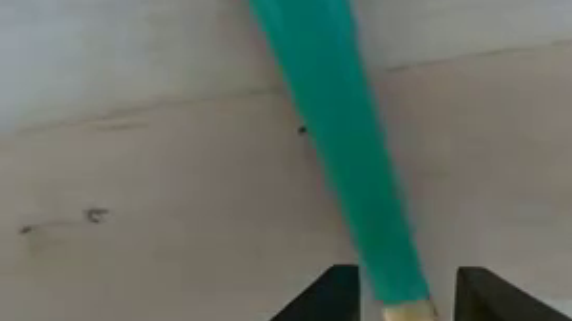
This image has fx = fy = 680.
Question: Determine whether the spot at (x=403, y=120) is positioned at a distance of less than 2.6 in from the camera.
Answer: No

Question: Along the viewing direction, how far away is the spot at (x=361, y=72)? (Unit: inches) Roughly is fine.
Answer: 4 in

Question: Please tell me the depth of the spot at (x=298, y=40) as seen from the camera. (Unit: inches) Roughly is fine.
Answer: 4 in

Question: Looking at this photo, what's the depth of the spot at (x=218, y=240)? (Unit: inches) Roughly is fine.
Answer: 5 in

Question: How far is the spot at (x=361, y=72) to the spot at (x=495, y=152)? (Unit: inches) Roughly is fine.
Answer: 1 in

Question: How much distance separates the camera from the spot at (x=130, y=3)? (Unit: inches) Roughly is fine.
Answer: 4 in

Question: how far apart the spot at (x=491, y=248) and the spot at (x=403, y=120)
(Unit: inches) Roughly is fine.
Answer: 1 in

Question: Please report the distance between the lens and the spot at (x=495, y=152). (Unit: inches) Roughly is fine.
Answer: 5 in

